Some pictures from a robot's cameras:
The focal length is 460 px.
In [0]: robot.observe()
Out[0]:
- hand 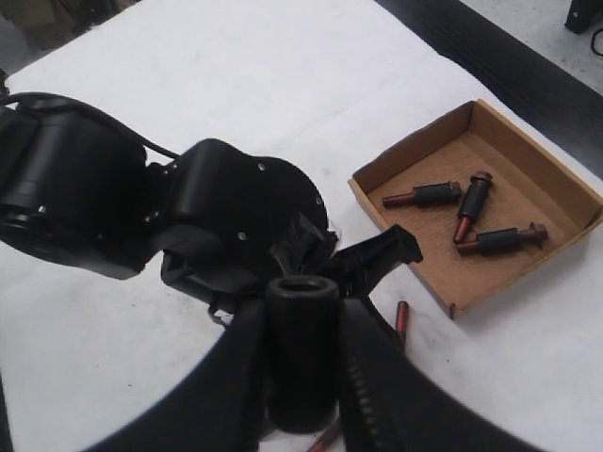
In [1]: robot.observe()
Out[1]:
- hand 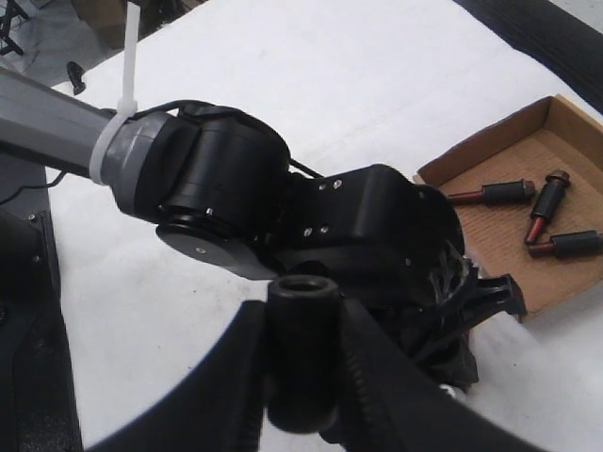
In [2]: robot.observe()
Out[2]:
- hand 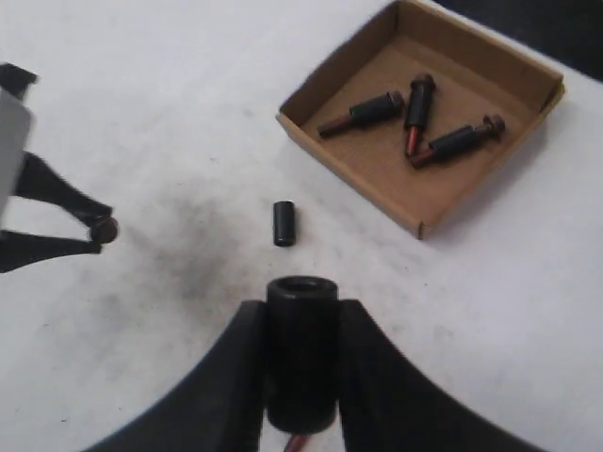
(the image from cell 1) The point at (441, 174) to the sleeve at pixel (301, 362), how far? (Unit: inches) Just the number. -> 15.0
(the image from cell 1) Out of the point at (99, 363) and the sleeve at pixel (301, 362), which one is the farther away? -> point at (99, 363)
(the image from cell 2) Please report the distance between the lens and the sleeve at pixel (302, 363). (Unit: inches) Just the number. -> 4.2
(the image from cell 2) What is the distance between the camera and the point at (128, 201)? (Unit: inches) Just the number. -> 16.5
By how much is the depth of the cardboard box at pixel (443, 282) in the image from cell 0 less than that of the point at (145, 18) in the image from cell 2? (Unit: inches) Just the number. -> 3.3
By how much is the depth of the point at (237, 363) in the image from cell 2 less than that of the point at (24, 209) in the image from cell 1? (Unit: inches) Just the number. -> 22.1
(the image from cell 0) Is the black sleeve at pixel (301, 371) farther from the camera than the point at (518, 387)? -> No.
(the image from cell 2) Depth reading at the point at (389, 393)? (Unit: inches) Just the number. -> 3.0
